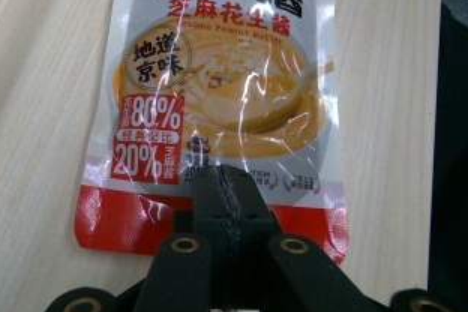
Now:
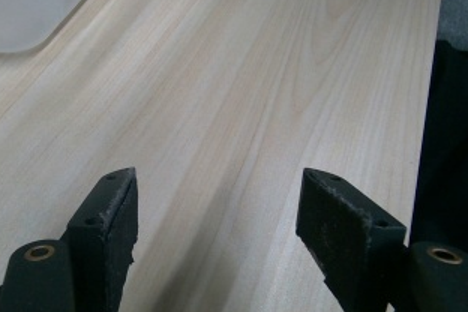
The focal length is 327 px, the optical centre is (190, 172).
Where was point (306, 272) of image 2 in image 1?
out of view
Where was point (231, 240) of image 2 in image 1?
out of view
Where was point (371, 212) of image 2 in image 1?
on the gripper
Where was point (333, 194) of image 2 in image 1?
on the gripper
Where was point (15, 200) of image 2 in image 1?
out of view
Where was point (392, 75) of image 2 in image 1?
[382, 137]
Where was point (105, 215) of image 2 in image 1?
on the gripper
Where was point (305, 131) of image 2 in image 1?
hidden
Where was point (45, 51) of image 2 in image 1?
out of view
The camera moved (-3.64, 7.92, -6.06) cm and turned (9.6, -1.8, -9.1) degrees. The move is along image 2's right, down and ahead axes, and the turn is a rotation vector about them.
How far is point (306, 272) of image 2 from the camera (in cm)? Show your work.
In image 1: out of view, so can't triangulate
Depth by eye: about 13.8 cm
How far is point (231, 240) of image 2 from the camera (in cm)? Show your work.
In image 1: out of view, so can't triangulate
Depth by eye: about 13.8 cm
